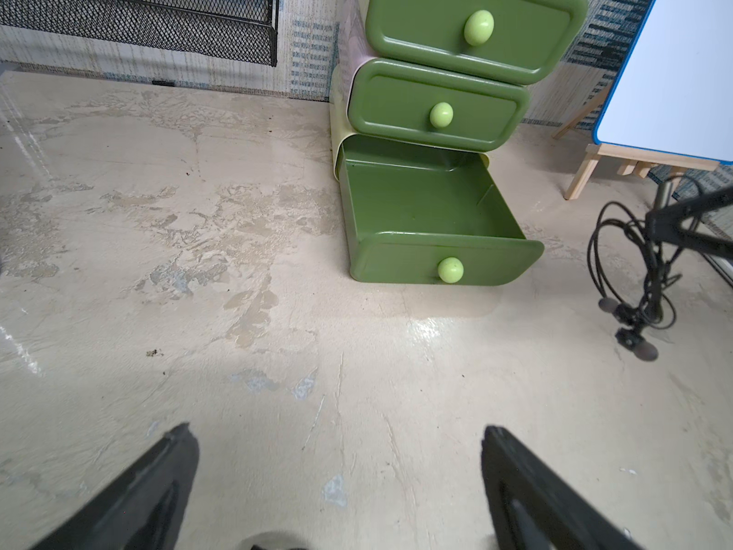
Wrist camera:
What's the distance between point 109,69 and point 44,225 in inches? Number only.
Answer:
12.4
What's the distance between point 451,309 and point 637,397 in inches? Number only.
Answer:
7.7
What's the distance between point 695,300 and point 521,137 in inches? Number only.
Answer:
14.4
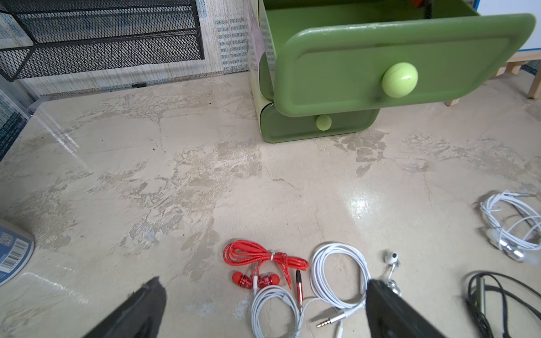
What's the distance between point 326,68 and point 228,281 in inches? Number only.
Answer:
8.7
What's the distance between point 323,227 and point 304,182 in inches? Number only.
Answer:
2.7
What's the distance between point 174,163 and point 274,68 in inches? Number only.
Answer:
9.6
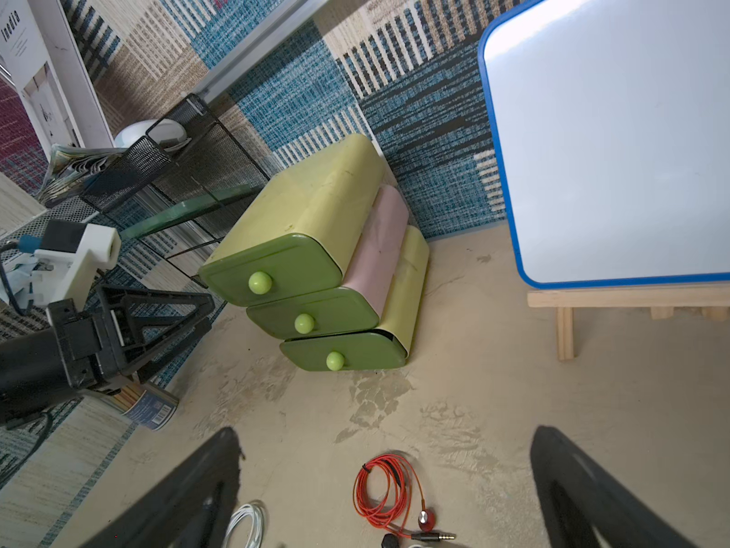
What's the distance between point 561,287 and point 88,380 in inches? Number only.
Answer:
15.7
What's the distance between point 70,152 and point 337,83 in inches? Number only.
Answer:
15.4
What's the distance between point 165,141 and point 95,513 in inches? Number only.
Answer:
24.7
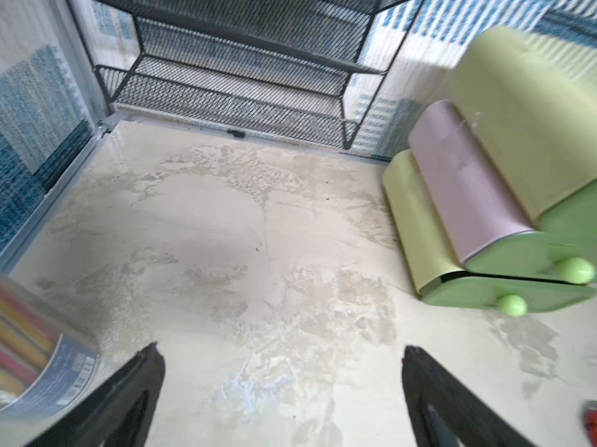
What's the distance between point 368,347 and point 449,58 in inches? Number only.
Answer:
16.0
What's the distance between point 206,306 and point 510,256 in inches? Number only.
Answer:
11.9
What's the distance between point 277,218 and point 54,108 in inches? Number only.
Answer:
13.8
